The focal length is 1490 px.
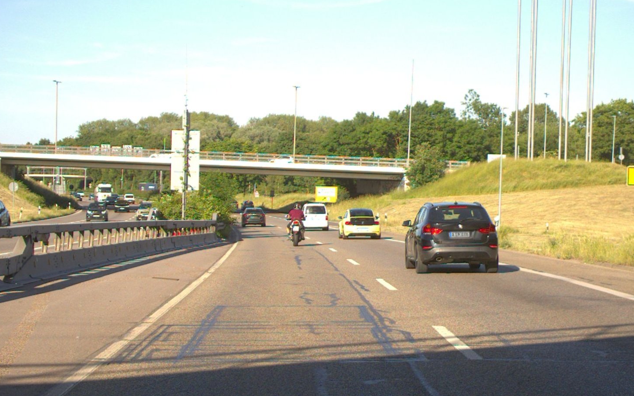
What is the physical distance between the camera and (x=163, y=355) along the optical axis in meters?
14.6

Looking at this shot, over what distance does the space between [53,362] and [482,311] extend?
8583 mm

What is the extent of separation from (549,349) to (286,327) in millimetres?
3764

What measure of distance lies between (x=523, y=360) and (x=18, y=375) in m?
4.84

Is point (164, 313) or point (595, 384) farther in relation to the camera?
point (164, 313)

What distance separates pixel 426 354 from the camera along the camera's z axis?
587 inches

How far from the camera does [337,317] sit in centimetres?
1973

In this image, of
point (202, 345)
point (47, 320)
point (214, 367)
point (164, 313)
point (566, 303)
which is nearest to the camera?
point (214, 367)

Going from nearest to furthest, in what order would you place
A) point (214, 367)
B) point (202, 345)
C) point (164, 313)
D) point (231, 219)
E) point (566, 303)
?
1. point (214, 367)
2. point (202, 345)
3. point (164, 313)
4. point (566, 303)
5. point (231, 219)

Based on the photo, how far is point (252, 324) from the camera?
18502 mm

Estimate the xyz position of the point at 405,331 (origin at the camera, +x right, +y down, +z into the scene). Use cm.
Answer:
(105, 157, 1766)

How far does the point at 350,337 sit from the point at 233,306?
535 cm

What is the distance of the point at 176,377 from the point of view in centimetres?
1283

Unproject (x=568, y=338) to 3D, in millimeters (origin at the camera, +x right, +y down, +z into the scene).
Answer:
(2811, 1568, 16666)

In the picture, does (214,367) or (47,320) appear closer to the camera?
(214,367)

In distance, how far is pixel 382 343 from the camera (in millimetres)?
16021

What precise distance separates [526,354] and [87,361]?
4339 millimetres

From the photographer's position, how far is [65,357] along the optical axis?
46.2ft

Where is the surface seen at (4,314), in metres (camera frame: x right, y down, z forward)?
(-3.75, 1.39, 17.93)

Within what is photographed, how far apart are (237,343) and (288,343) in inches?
21.9

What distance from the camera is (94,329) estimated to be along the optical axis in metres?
17.2

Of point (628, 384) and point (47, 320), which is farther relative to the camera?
point (47, 320)

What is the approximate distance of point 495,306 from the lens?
21760 millimetres
